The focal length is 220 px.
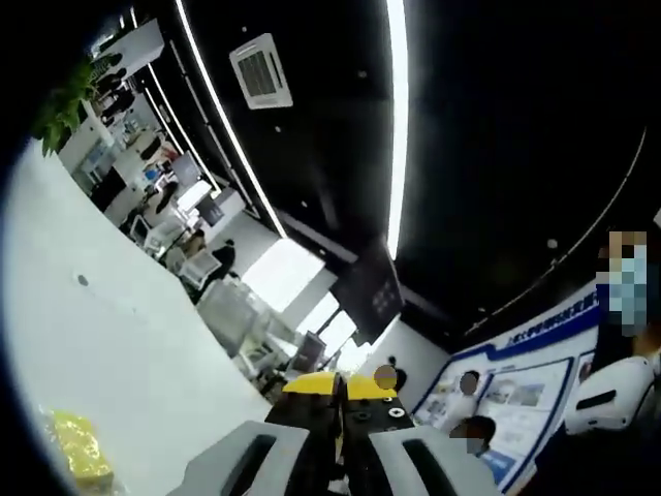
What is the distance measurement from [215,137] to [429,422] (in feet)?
22.88

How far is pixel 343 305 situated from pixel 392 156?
138.2 cm

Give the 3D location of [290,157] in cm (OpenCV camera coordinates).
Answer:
(-77.8, -172.6, 295.4)

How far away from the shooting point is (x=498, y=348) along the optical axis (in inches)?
87.06

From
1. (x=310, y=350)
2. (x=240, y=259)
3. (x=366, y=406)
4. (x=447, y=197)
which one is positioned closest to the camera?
(x=366, y=406)

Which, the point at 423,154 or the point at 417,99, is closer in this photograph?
the point at 417,99

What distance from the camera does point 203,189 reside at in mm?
5408

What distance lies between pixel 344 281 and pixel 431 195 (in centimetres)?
172.2

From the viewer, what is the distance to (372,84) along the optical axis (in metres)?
1.38

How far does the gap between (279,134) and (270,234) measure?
353.5cm

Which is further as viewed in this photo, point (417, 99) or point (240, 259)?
point (240, 259)

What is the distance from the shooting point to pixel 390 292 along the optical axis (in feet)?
3.80

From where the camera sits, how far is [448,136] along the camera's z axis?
55.64 inches

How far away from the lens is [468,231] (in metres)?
2.08

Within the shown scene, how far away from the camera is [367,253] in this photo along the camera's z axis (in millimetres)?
920

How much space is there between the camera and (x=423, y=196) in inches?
84.37

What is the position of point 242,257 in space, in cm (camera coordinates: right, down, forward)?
(-270.0, -35.5, 550.6)
